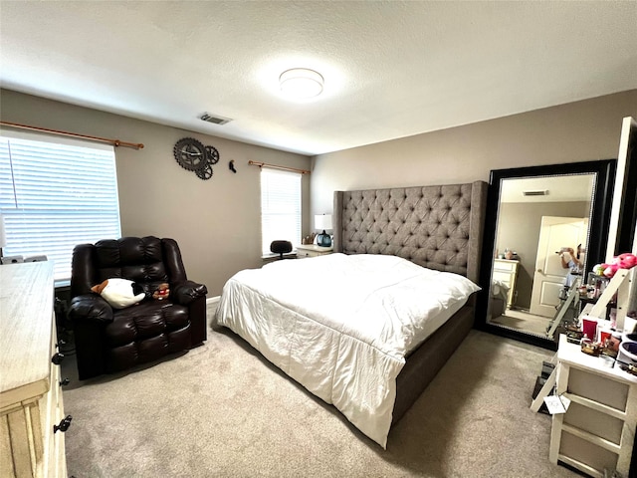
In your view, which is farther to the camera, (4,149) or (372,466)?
(4,149)

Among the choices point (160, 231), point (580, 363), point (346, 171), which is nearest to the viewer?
point (580, 363)

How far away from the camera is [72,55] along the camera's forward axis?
167 cm

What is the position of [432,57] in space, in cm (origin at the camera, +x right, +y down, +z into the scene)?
(74, -118, 166)

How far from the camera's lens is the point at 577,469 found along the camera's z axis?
1335mm

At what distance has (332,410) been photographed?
1.72 m

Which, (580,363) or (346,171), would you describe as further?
(346,171)

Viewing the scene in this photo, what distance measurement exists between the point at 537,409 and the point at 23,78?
4.46 m

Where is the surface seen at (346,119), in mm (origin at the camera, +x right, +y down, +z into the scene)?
(305, -1290, 2744)

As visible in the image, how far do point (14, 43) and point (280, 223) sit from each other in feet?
10.4

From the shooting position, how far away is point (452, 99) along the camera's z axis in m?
2.25

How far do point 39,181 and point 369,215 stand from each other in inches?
142

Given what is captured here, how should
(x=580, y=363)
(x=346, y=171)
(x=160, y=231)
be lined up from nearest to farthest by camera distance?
(x=580, y=363) → (x=160, y=231) → (x=346, y=171)

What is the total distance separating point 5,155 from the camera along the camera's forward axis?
2248 millimetres

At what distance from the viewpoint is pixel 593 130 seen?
2.20 metres

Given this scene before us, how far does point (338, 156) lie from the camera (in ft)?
13.7

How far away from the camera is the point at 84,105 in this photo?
249 centimetres

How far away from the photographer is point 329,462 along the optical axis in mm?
1371

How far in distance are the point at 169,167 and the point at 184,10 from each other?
2151 mm

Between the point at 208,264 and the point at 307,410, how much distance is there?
2.48m

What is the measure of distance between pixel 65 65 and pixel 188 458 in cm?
267

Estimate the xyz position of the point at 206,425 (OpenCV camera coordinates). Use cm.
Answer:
(-70, 117, 160)

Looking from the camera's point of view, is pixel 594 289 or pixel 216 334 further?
pixel 216 334
